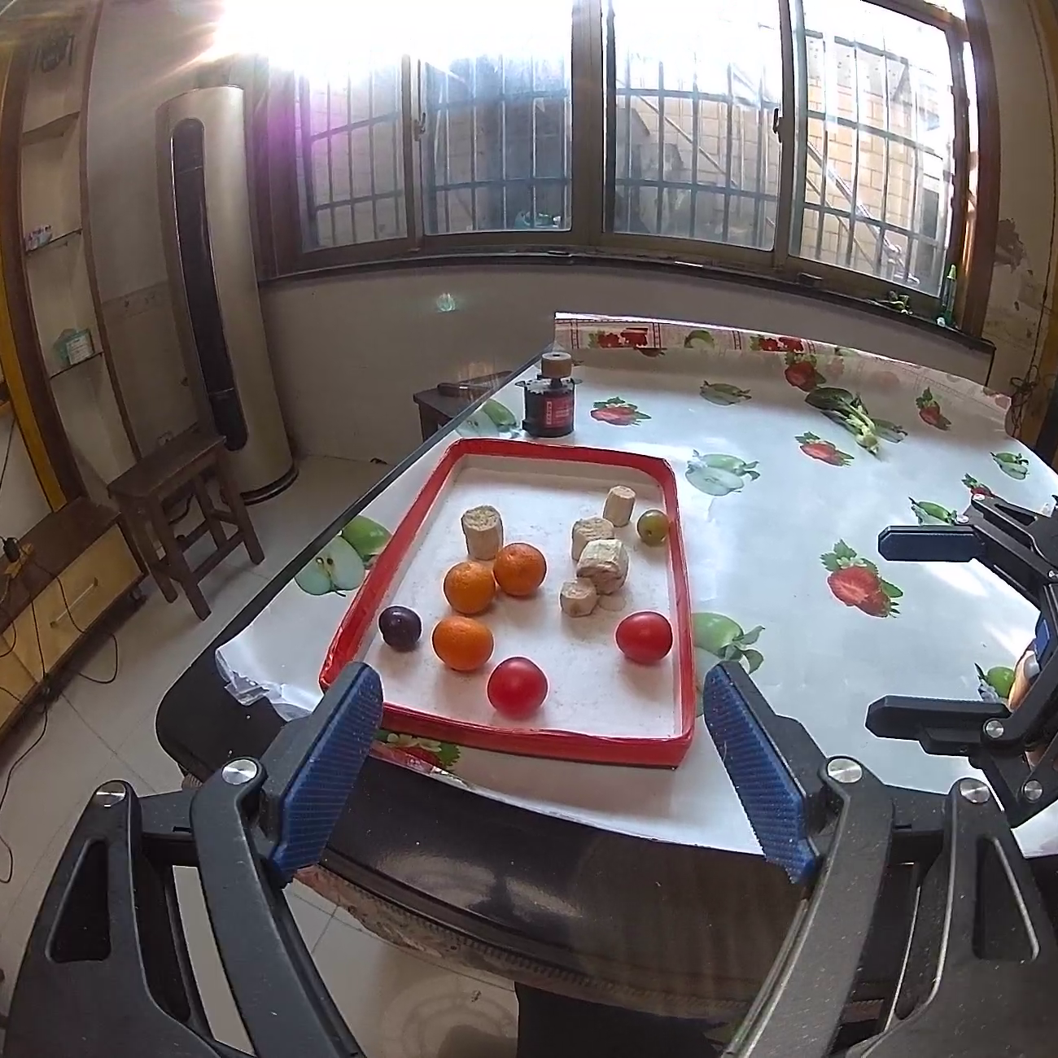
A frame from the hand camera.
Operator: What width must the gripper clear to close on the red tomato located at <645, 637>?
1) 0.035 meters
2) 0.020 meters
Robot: 1
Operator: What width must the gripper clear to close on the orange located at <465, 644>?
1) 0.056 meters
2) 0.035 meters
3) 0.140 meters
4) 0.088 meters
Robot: 2
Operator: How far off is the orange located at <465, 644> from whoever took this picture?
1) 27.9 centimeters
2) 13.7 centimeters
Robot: 1
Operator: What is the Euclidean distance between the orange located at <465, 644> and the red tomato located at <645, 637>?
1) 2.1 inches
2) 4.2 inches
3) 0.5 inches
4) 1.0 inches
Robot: 2
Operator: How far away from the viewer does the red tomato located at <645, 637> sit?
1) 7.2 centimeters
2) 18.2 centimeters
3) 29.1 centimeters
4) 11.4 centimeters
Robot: 3
